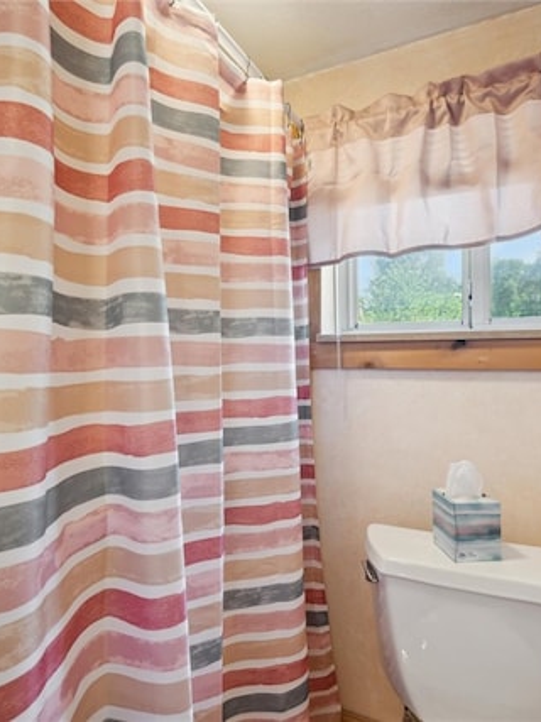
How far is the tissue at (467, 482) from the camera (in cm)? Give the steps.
Edges: (444, 485), (484, 485)
True span ~ 8.7 cm
Span in the image = 484 - 444 = 40 px
Focal length ~ 430 px
Distance from the camera = focal length * true span / span in the image = 430 * 8.7 / 40 = 93.5 cm
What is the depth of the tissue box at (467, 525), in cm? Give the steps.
Edges: (466, 498), (467, 562)
True span ~ 13.5 cm
Span in the image = sqrt((467 - 466)**2 + (562 - 498)**2) = 64 px
Distance from the camera = focal length * true span / span in the image = 430 * 13.5 / 64 = 90.7 cm
